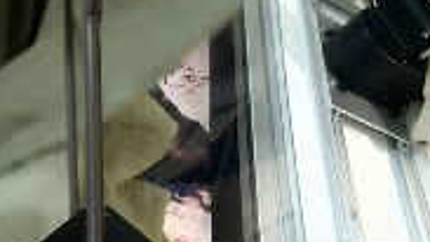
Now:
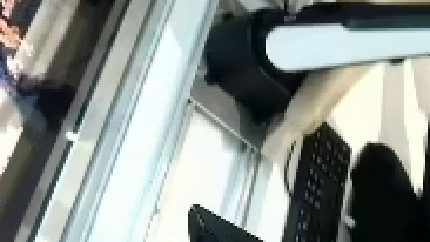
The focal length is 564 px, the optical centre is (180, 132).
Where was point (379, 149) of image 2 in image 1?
out of view
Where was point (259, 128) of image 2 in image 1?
[400, 123]
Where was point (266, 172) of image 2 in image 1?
[426, 160]
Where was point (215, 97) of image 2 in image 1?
[352, 102]
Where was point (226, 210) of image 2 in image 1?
[410, 202]
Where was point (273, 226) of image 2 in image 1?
out of view
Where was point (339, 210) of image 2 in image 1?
out of view
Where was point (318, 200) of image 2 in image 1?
out of view
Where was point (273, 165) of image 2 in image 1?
[428, 153]
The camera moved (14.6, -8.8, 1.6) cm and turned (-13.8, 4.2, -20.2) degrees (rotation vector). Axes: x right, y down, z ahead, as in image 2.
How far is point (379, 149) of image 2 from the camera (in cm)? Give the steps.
Match in image 1: out of view, so can't triangulate
Depth by eye ~ 83.8 cm
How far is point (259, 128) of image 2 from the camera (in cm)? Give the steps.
Match in image 1: (400, 123)
Lens distortion: small
With the camera's turn undone = (400, 123) rotated by (13.8, -4.2, 20.2) degrees = (371, 59)
Shift in x = 371 - 259 = 112 px
Pixels from centre = 371 - 180 = 191 px
Depth = (focal length * move right - pixels from centre * move ahead) / shift = (564 * 14.6 - 191 * 1.6) / 112 = (8234.4 - 305.6) / 112 = 7928.8 / 112 = 70.8 cm
